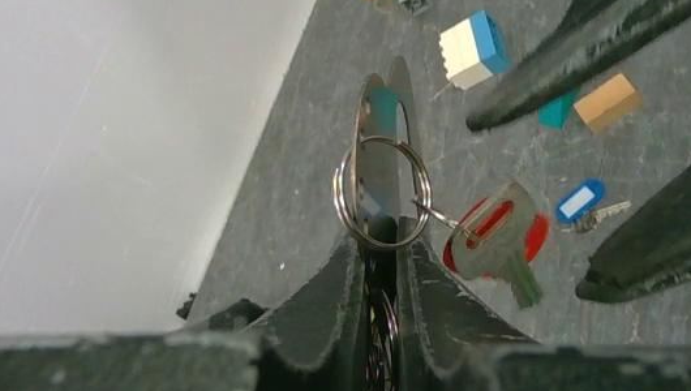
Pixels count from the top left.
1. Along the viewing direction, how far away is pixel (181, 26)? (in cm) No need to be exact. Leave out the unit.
76
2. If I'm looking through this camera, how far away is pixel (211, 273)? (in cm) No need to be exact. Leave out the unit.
81
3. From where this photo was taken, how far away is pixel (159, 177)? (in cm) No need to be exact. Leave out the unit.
79
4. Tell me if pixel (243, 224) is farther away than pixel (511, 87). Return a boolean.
true
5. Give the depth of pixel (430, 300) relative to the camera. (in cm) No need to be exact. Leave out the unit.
9
